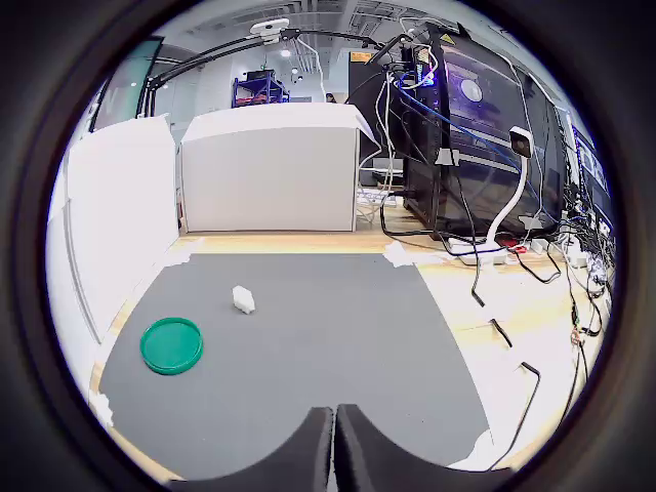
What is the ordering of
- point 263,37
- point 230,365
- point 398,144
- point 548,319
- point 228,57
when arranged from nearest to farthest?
point 230,365, point 548,319, point 263,37, point 398,144, point 228,57

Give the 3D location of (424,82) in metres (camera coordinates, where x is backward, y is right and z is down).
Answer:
(-0.419, 0.180, -0.330)

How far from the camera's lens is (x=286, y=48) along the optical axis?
3.85 meters

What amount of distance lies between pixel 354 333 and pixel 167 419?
21.8 centimetres

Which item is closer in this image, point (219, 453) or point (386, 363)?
point (219, 453)

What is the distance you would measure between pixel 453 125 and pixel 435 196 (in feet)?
0.47

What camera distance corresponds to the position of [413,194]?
60.2 centimetres

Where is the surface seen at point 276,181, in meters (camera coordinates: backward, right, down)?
(-0.484, -0.094, -0.124)

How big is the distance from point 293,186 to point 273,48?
17.070 feet

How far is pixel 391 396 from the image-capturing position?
0.20 metres

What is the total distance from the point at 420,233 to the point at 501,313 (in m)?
0.26

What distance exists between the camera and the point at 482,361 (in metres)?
0.23

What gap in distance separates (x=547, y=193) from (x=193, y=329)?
0.74 m

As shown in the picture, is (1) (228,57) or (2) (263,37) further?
(1) (228,57)

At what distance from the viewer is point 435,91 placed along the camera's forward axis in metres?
0.39

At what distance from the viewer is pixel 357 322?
296 millimetres

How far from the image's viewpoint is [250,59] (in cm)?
377.3

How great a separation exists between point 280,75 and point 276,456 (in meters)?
5.41

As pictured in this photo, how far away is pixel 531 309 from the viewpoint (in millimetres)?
288

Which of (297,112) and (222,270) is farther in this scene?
(297,112)

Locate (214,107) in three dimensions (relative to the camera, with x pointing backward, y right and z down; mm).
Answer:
(-3784, -1947, -2469)

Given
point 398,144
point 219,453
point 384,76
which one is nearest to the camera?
point 219,453

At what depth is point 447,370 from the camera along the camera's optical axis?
22.4 centimetres
